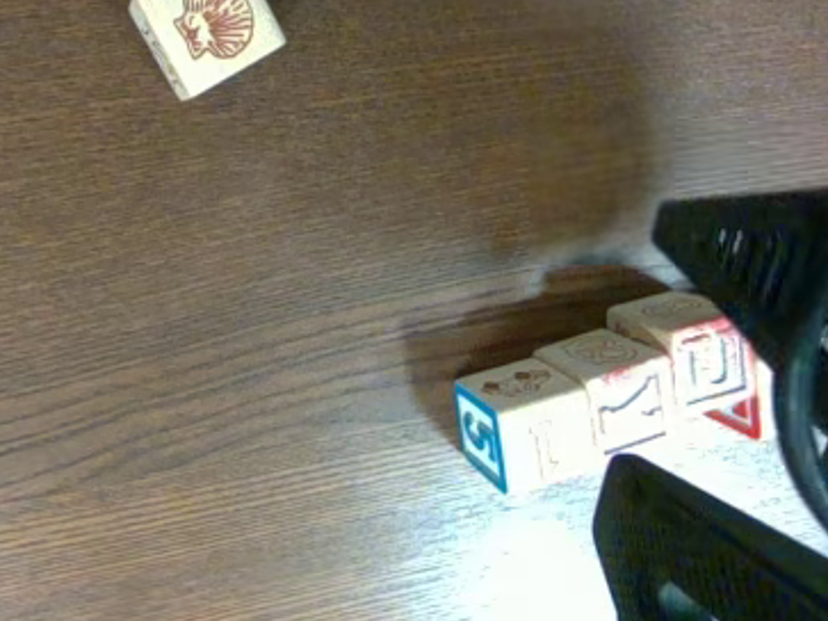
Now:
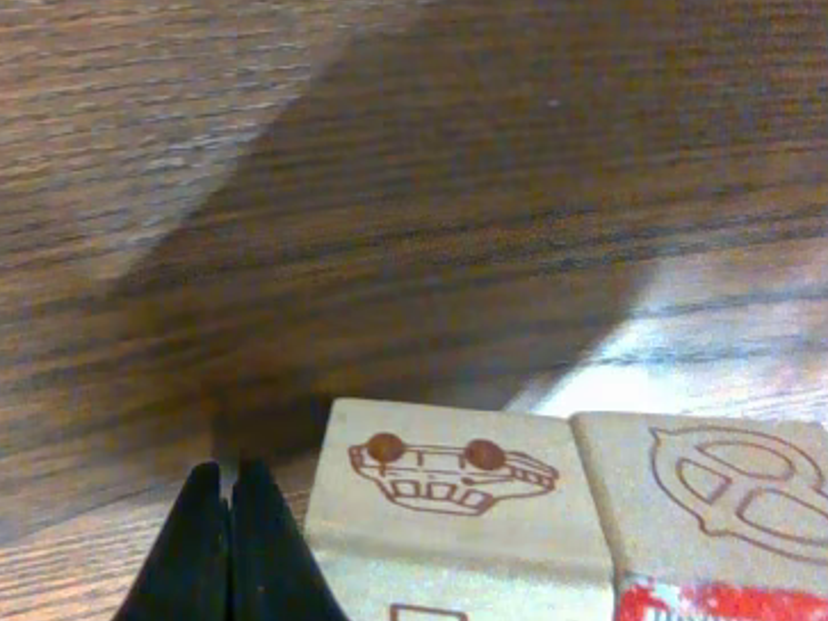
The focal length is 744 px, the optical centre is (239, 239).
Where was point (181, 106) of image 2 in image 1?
[235, 287]
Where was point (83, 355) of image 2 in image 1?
[205, 386]
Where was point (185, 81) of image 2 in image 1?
[236, 277]
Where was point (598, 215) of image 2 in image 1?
[428, 311]
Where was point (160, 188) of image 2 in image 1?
[230, 318]
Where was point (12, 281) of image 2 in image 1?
[177, 359]
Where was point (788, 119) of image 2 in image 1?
[521, 257]
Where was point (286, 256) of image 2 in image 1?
[284, 341]
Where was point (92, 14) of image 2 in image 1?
[200, 259]
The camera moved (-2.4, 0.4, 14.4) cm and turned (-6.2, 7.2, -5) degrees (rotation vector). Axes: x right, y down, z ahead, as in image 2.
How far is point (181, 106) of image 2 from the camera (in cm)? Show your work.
Match in image 1: (235, 287)
Lens distortion: small
With the camera's turn undone = (235, 287) rotated by (6.2, -7.2, 5) degrees = (140, 202)
Disparity in y = 202 - 106 = 96 px
Pixels from centre = 202 - 239 = -37 px
Depth = (focal length · move down - pixels from centre · move ahead) / disparity = (744 · 0.4 - (-37) · 14.4) / 96 = (297.6 - (-532.8)) / 96 = 830.4 / 96 = 8.7 cm
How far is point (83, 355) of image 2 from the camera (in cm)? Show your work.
Match in image 1: (205, 386)
Lens distortion: small
With the camera's turn undone = (205, 386) rotated by (6.2, -7.2, 5) degrees = (102, 298)
Disparity in y = 298 - 355 = -57 px
Pixels from centre = 298 - 239 = 59 px
Depth = (focal length · move down - pixels from centre · move ahead) / disparity = (744 · 0.4 - 59 · 14.4) / (-57) = (297.6 - 849.6) / (-57) = -552 / (-57) = 9.7 cm
